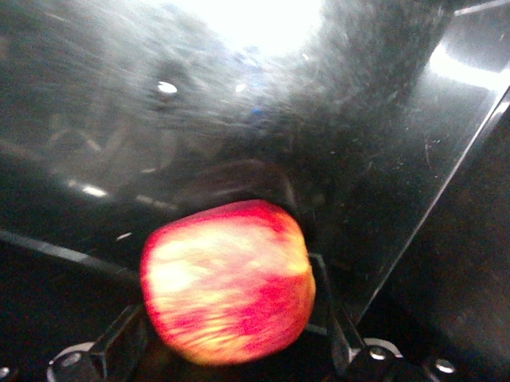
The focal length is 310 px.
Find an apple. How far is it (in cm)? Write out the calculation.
Location: (227, 280)
Edge pixels: (146, 307), (309, 263)
Span in pixels = √((309 - 146)² + (307 - 263)²) = 169 px
Physical span ≈ 7.0 cm
Depth = focal length × physical span / span in pixels = 310 × 7.0 / 169 = 12.8 cm
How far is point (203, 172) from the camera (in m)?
0.16
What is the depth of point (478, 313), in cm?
14.5
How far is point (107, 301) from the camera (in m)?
0.17
